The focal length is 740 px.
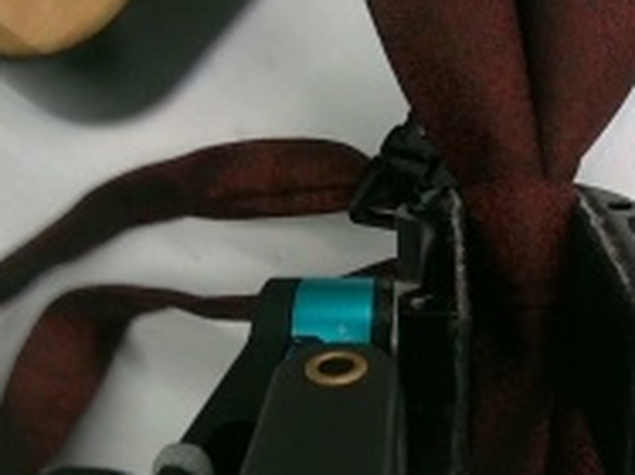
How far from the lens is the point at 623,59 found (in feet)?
0.267

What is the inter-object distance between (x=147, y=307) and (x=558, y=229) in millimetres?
84

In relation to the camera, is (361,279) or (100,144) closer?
(361,279)

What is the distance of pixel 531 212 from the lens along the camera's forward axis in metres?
0.080

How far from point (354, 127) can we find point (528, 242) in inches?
2.72

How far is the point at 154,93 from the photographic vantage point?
14.6cm

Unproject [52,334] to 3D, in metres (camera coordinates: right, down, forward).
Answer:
(-0.046, 0.017, 0.141)

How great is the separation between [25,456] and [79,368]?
0.017 m

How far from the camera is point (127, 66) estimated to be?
0.133m

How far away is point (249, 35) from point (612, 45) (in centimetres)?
8.8

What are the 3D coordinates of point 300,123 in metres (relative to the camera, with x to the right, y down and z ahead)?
(-0.003, -0.022, 0.146)

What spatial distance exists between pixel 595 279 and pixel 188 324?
0.083 m

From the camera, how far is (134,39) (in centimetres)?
12.8

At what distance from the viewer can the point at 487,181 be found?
0.081 m

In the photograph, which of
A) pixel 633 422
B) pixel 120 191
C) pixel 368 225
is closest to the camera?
pixel 633 422

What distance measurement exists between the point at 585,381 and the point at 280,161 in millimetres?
73

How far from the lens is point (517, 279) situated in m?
0.082

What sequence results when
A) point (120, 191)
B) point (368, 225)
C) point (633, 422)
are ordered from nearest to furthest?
point (633, 422) → point (368, 225) → point (120, 191)

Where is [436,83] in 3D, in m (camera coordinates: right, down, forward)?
(0.013, -0.017, 0.080)

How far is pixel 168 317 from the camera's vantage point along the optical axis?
0.459ft

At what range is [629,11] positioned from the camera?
82 millimetres

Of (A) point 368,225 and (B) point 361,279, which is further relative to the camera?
(A) point 368,225

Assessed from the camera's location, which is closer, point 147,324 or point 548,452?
point 548,452
